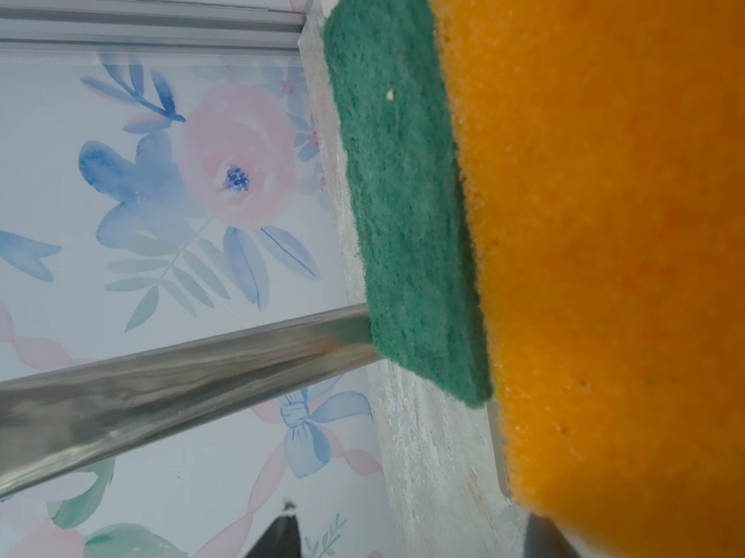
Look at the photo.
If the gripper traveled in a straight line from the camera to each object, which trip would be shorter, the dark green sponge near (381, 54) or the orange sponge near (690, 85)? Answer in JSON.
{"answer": "the orange sponge"}
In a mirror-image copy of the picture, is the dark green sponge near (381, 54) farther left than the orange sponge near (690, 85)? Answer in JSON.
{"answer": "no"}
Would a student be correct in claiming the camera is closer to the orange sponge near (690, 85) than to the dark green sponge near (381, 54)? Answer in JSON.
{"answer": "yes"}
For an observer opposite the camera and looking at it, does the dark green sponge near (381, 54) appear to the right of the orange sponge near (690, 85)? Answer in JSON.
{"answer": "yes"}
